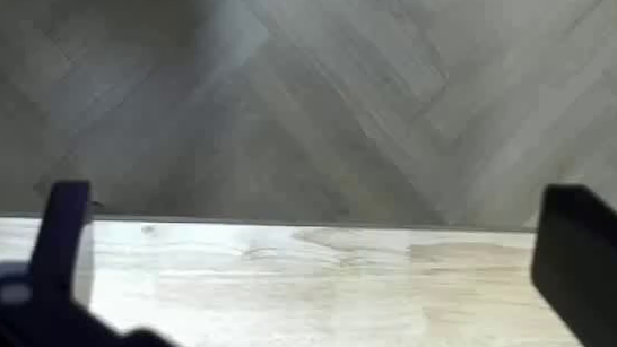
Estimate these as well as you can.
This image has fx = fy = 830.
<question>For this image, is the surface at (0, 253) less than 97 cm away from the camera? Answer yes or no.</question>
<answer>yes</answer>
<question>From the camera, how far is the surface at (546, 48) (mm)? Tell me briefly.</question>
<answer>Along the camera's viewing axis, the surface at (546, 48) is 1592 mm out.</answer>
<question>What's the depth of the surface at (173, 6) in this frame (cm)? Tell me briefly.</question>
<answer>The range from the camera to the surface at (173, 6) is 138.5 cm.</answer>
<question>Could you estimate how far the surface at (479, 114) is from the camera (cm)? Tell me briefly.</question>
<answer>The camera is separated from the surface at (479, 114) by 156.5 cm.</answer>
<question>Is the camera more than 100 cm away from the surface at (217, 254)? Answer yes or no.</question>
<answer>no</answer>
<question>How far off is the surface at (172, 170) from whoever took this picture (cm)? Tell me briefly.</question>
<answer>The surface at (172, 170) sits 141.7 cm from the camera.</answer>
